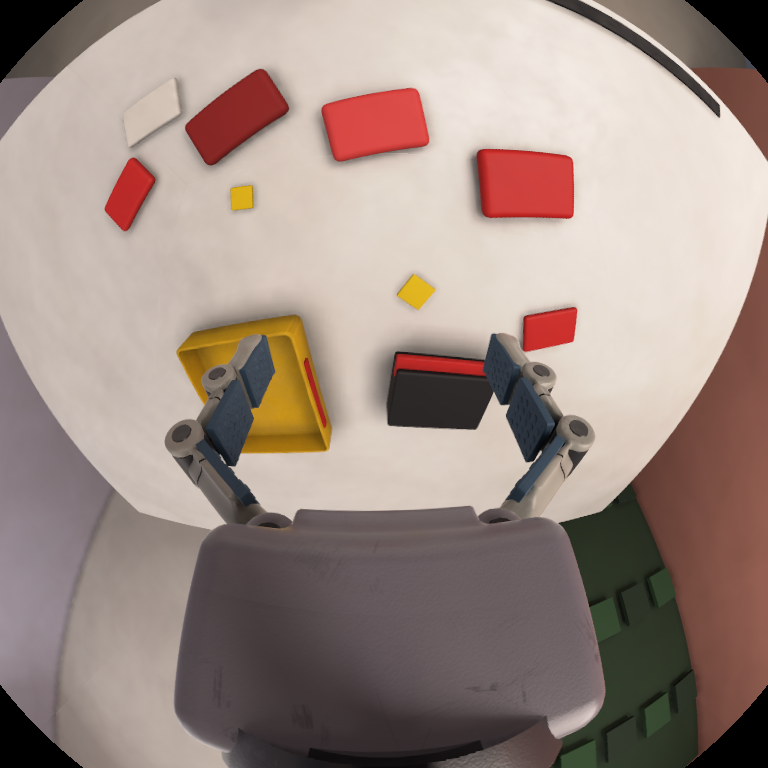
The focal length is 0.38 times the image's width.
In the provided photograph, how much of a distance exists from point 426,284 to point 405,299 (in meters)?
0.03

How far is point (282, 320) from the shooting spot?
1.126 ft

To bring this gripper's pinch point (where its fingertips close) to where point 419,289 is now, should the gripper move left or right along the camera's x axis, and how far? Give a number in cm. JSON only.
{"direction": "right", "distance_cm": 4.5}

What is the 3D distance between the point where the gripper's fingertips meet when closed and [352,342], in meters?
0.26

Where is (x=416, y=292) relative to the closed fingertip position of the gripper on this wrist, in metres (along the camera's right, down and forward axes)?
(0.041, -0.094, 0.201)

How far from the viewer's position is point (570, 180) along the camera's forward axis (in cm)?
22.8

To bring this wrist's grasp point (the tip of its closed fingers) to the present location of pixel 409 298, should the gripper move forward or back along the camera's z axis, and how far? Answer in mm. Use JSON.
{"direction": "forward", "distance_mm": 206}

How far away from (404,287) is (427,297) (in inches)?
1.23

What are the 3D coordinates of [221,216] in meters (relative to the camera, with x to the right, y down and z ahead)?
(-0.190, -0.196, 0.269)

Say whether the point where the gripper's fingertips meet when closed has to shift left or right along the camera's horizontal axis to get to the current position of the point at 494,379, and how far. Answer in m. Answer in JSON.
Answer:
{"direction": "right", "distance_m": 0.054}

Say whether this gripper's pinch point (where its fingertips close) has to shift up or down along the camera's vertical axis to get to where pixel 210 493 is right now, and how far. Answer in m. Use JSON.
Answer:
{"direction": "down", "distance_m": 0.048}

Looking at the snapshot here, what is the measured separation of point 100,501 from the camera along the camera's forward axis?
1.02 meters

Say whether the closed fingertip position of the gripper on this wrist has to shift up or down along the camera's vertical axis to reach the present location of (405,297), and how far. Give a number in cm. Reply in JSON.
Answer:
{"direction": "up", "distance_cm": 8.8}

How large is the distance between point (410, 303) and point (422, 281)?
3.2cm

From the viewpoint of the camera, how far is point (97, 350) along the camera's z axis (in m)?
0.37

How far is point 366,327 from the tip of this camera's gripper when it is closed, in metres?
0.24

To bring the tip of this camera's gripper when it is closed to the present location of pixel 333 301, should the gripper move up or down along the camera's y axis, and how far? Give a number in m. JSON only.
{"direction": "up", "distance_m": 0.086}

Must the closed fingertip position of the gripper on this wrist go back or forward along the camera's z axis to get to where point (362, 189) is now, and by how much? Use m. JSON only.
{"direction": "forward", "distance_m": 0.126}

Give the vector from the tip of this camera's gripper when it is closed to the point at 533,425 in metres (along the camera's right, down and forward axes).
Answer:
(0.056, 0.031, -0.043)

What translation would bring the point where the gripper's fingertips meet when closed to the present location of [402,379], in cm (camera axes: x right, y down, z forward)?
(2.5, 1.0, 22.7)
